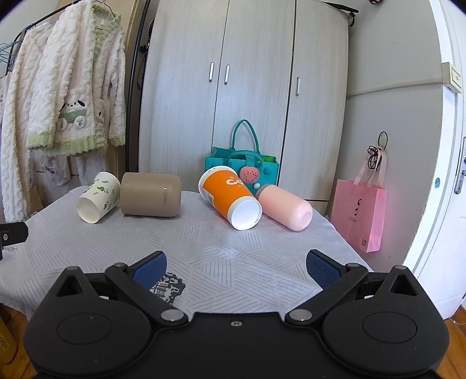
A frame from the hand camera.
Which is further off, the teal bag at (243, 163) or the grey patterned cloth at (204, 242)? the teal bag
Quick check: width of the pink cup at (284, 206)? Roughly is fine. ~59 mm
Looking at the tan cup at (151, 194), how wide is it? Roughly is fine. ~73 mm
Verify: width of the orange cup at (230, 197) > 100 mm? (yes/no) no
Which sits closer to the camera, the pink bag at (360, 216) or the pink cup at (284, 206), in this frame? the pink cup
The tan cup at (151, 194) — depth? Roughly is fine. ~334 mm
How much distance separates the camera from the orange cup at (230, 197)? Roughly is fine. ~366 mm
